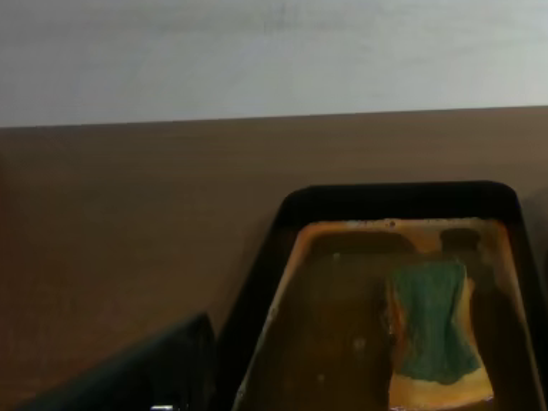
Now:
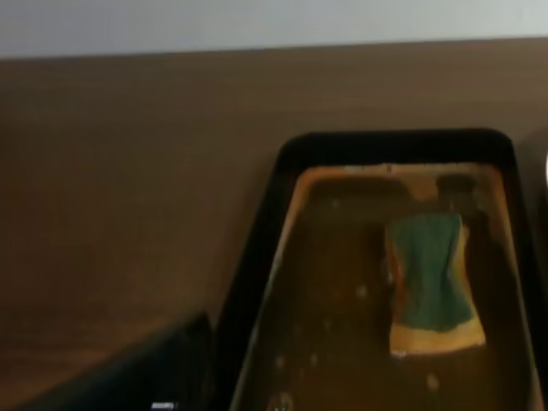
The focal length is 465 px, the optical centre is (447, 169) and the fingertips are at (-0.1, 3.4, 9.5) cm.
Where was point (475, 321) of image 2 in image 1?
[482, 373]
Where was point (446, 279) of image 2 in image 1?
[450, 327]
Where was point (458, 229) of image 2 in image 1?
[463, 278]
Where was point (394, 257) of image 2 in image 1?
[395, 305]
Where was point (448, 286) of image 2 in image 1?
[453, 334]
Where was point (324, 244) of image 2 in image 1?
[322, 297]
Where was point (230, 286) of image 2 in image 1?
[220, 335]
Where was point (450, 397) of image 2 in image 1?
out of view
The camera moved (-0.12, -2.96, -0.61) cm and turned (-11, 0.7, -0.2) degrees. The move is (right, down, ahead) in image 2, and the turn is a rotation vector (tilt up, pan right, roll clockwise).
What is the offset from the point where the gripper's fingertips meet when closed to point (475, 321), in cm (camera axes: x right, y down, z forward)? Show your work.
Match in image 1: (482, 373)
Lens distortion: small
Corrected for the turn = (482, 373) rotated by (11, -0.7, 0.2) degrees = (474, 274)
Parallax in y = 274 - 321 = -47 px
Pixels from centre = 274 - 169 = 105 px
Depth = (focal length * move down - pixels from centre * move ahead) / parallax = (465 * (-2.96) - 105 * (-0.61)) / (-47) = (-1376.4 - (-64.05)) / (-47) = -1312.35 / (-47) = 27.9 cm
Right of the camera = (x - centre x) * depth / focal length = (475 - 447) * 27.9 / 465 = 1.7 cm
Down from the camera = (y - centre y) * depth / focal length = (321 - 169) * 27.9 / 465 = 9.1 cm
Offset = (right, down, depth) - fingertips = (1.7, 9.1, 27.9) - (-0.1, 3.4, 9.5) = (1.8, 5.7, 18.4) cm
If I closed now, would that point be between the fingertips? no
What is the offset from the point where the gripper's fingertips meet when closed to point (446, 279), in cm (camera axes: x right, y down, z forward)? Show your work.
Match in image 1: (450, 327)
Lens distortion: small
Corrected for the turn = (450, 327) rotated by (11, -0.7, 0.2) degrees = (444, 232)
Parallax in y = 232 - 279 = -47 px
Pixels from centre = 232 - 169 = 63 px
Depth = (focal length * move down - pixels from centre * move ahead) / parallax = (465 * (-2.96) - 63 * (-0.61)) / (-47) = (-1376.4 - (-38.43)) / (-47) = -1337.97 / (-47) = 28.5 cm
Right of the camera = (x - centre x) * depth / focal length = (446 - 447) * 28.5 / 465 = -0.1 cm
Down from the camera = (y - centre y) * depth / focal length = (279 - 169) * 28.5 / 465 = 6.7 cm
Offset = (right, down, depth) - fingertips = (-0.1, 6.7, 28.5) - (-0.1, 3.4, 9.5) = (0.0, 3.3, 19.0) cm
If I closed now, would that point be between the fingertips? no
